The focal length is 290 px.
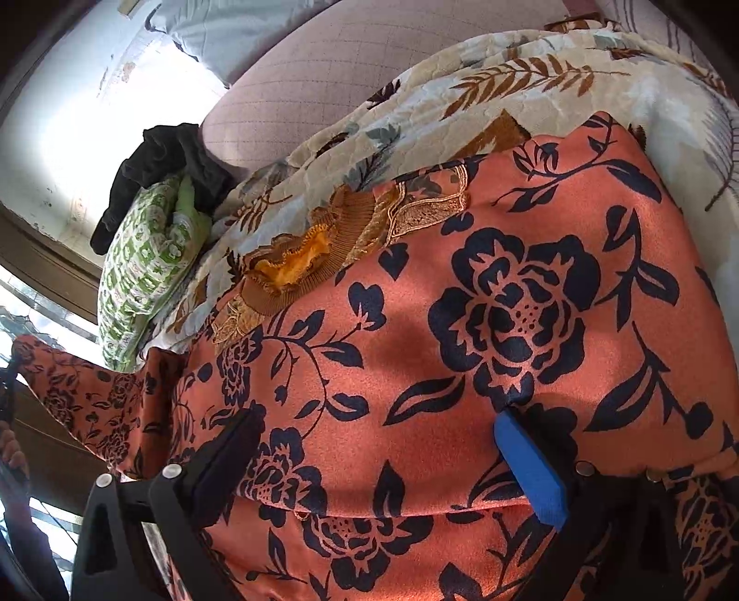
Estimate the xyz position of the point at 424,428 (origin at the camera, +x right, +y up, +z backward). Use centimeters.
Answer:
(2.0, -4.1, -10.8)

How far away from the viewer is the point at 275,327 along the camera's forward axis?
18.6 cm

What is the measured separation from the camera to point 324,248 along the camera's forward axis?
205 millimetres

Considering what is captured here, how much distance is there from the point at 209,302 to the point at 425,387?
301mm

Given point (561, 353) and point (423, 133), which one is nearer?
point (561, 353)

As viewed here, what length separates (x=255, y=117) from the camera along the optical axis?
0.315m

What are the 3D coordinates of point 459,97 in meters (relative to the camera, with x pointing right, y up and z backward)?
(0.083, 0.224, -0.204)

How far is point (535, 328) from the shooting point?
0.098 metres

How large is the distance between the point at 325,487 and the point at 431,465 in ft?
0.176

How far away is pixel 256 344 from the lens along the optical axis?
193 millimetres

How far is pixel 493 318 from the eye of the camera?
11.0cm

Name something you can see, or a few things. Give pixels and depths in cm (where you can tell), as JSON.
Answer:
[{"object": "leaf-patterned blanket", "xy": [463, 92], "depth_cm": 20.4}, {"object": "pink mattress sheet", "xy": [322, 69]}]

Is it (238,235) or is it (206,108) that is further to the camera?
(206,108)

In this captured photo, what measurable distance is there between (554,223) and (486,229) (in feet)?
0.111

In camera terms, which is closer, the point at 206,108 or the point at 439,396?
the point at 439,396

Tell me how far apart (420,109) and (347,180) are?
0.113 metres

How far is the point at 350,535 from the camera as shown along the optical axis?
107 mm

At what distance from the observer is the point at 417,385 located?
11.7 centimetres
